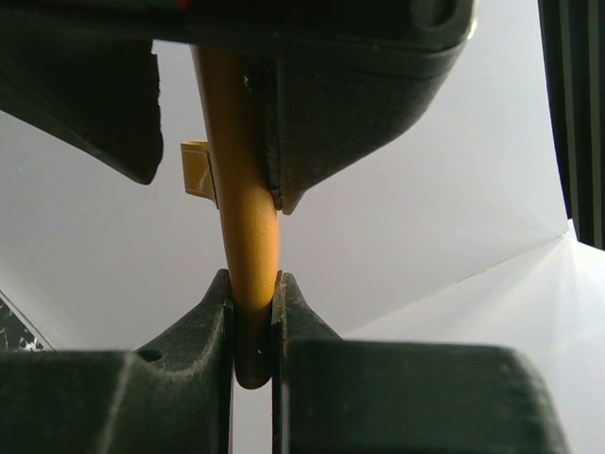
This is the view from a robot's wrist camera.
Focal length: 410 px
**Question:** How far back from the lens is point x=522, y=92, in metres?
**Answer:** ~0.71 m

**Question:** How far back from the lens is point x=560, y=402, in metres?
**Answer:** ~0.55 m

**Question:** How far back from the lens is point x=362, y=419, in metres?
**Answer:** ~0.03 m

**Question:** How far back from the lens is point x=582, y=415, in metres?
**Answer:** ~0.53 m

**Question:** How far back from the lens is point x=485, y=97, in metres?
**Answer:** ~0.69 m

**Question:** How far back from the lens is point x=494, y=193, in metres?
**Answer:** ~0.78 m

